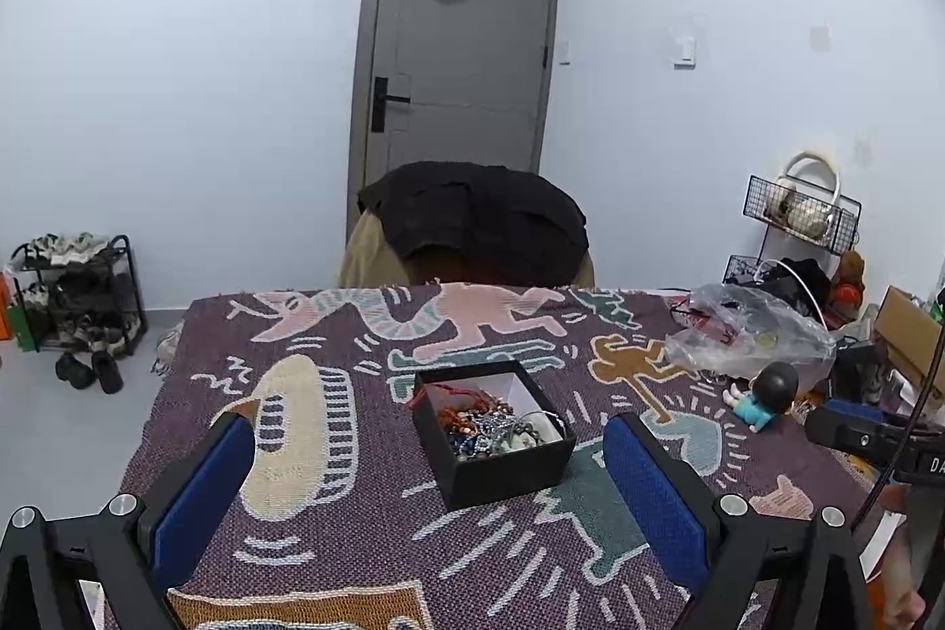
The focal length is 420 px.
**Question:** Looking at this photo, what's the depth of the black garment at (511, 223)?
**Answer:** 83.5 centimeters

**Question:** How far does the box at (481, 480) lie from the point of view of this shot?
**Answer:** 28.9 centimeters

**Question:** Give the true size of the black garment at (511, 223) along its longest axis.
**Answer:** 49.4 centimeters

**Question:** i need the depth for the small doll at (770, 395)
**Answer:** 35.4 centimeters

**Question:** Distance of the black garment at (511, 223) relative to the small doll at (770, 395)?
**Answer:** 59.3 centimeters

